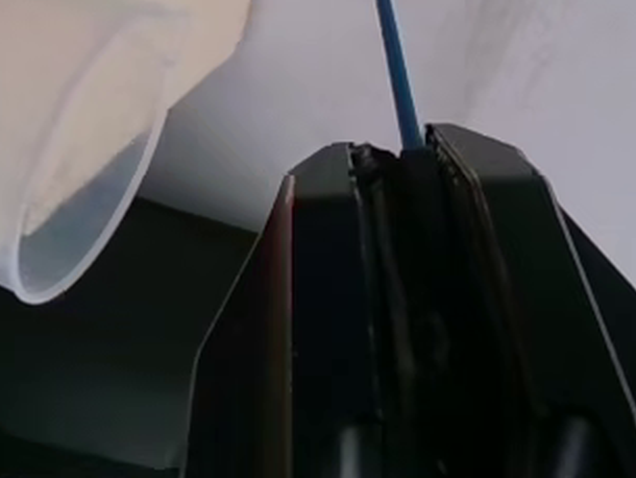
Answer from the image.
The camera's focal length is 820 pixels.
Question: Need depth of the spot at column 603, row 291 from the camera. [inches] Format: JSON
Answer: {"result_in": 2.6}

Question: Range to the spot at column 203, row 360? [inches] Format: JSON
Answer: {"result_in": 2.6}

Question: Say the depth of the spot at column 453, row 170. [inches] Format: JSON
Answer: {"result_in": 3.1}

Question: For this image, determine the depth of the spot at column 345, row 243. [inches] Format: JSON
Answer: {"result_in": 2.7}

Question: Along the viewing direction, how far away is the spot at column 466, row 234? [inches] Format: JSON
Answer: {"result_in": 2.8}

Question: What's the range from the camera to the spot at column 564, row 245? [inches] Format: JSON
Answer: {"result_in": 2.7}

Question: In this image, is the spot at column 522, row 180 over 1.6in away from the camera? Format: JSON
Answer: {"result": true}

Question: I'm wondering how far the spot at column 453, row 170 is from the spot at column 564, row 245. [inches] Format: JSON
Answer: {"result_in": 0.6}

